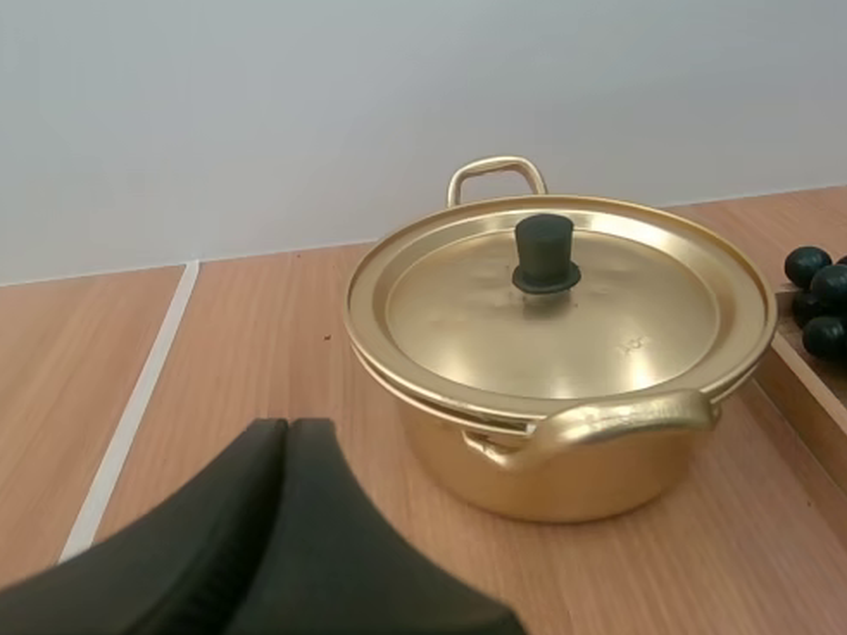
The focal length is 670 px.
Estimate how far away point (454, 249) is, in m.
0.326
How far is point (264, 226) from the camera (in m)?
0.496
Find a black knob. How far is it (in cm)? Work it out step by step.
Position in the image: (545, 252)
Endpoints: (546, 214), (546, 294)
Size in pixels = 294 - 214 = 80 px
Physical size ≈ 3.2 cm
Distance = focal length * physical size / size in pixels = 670 * 3.2 / 80 = 26.8 cm
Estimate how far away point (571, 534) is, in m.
0.263
